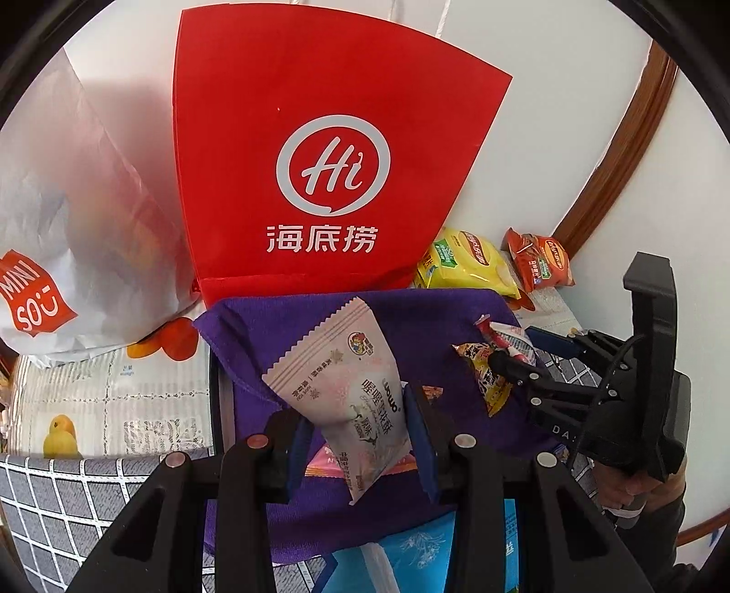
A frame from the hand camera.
please estimate depth for the point at (182, 106)
Answer in a sentence.
=> Relative to the camera, the point at (182, 106) sits at a depth of 4.1 inches.
What is the true 3D distance from the point at (182, 106) to the point at (218, 121)? Answer in a sentence.
=> The point at (182, 106) and the point at (218, 121) sit about 1.1 inches from each other.
Is the point at (398, 290) more distant from the camera than 4.8 inches? Write 1 for yes and 0 for no.
=> 1
